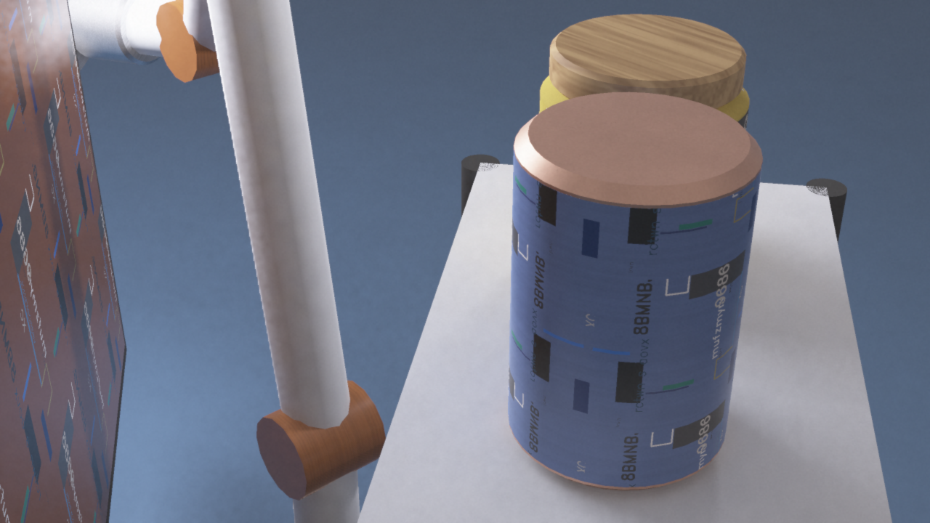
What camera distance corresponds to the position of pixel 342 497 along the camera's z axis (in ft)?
2.817

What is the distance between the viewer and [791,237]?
0.540 meters

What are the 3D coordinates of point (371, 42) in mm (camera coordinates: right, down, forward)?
(-148, -348, 1966)

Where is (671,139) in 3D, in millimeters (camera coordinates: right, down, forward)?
(61, -36, 368)

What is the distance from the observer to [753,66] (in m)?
1.879

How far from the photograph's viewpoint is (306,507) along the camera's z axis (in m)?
0.861

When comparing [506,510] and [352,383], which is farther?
[352,383]

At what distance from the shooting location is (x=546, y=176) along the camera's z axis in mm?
353

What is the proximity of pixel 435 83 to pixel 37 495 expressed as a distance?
1282mm

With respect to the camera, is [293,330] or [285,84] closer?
[285,84]

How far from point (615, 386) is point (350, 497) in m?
0.525

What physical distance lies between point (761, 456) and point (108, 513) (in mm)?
546

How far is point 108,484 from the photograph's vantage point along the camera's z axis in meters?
0.837

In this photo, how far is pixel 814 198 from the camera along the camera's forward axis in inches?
22.48

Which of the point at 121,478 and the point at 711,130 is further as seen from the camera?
the point at 121,478

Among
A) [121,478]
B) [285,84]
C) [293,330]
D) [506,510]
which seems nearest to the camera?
[506,510]

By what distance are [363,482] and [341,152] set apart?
0.654 metres

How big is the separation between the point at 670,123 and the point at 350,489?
54.5 centimetres

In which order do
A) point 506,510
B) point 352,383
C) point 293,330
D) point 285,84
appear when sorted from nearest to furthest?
point 506,510
point 285,84
point 293,330
point 352,383

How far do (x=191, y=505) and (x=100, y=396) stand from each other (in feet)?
0.750

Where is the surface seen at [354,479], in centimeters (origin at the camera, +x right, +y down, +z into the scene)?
(-7.7, 15.2, 86.4)

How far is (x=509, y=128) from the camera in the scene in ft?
5.530

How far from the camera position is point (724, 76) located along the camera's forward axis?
454mm
